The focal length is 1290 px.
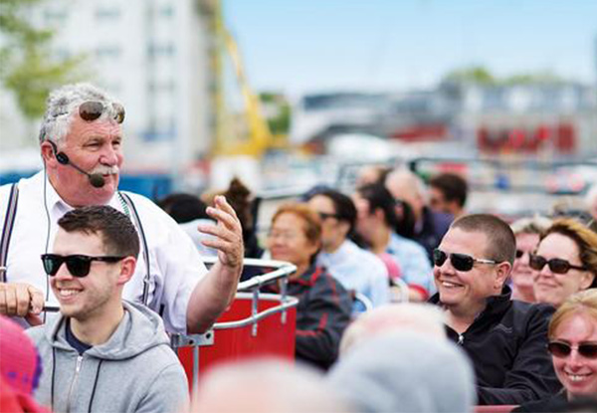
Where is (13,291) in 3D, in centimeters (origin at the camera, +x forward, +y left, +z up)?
(470, 104, -31)

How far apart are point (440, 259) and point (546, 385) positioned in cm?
77

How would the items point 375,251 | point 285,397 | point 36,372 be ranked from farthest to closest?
1. point 375,251
2. point 36,372
3. point 285,397

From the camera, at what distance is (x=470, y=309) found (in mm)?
5684

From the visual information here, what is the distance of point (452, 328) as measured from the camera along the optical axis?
18.5ft

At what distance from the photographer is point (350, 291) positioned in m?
8.51

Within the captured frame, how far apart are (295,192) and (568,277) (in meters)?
6.20

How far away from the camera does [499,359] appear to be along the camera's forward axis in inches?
220

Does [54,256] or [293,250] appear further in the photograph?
[293,250]

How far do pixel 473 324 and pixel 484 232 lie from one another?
18.0 inches

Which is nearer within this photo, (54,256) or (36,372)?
(36,372)

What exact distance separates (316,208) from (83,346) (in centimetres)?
526

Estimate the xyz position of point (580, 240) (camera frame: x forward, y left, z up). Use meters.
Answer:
(6.80, -1.49, -0.18)

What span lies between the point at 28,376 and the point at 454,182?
9551 mm

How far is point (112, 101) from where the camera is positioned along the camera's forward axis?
536cm

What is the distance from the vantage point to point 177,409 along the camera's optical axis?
4.23m

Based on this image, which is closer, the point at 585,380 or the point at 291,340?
the point at 585,380

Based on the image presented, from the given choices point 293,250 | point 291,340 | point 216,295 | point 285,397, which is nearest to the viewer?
point 285,397

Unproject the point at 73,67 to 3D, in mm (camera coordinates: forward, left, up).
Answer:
(31141, 5435, 3360)

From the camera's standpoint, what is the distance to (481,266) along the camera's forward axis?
227 inches

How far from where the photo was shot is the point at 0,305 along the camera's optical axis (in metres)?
4.66

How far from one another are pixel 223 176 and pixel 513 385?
44.5 m

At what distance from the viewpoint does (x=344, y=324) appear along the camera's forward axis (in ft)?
25.6
